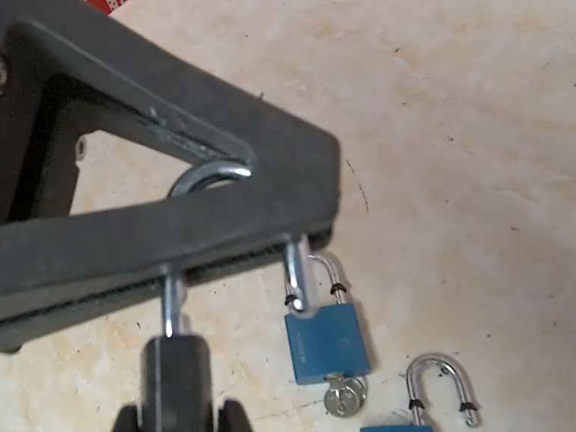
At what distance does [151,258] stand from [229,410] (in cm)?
3.0

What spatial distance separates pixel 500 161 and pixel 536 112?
0.048 m

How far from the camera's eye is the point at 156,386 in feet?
0.272

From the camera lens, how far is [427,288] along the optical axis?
0.356m

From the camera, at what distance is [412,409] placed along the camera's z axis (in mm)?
317

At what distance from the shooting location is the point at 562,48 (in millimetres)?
434

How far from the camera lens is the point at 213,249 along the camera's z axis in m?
0.081

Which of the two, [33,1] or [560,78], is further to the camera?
[560,78]

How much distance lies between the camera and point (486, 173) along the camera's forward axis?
390mm

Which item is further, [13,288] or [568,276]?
[568,276]

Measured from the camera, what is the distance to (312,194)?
0.285 feet

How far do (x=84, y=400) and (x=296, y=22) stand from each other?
37.5 cm

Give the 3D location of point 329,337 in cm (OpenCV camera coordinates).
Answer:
(2.1, 6.7, 33.2)

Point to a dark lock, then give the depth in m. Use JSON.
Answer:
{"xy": [174, 414], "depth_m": 0.082}

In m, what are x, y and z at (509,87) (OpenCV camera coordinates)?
(0.161, -0.094, 0.424)

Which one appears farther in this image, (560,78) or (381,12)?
(381,12)

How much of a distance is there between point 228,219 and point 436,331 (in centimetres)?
28.3

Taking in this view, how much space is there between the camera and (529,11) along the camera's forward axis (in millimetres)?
458
